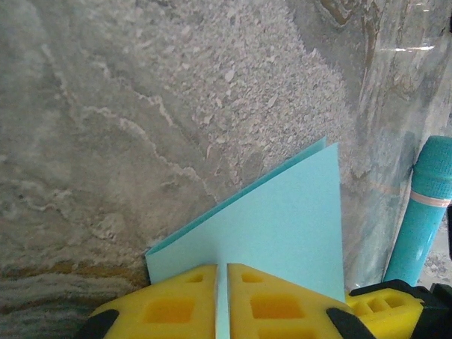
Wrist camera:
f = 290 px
How far do I shift left or right to line up with the paper at x=278, y=228 in mm? Roughly is fine. Answer in JSON. Count right as positive.
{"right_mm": 23}
depth from camera for the paper at x=278, y=228
(Unit: mm) Roughly is fine. Answer in JSON.
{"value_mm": 118}
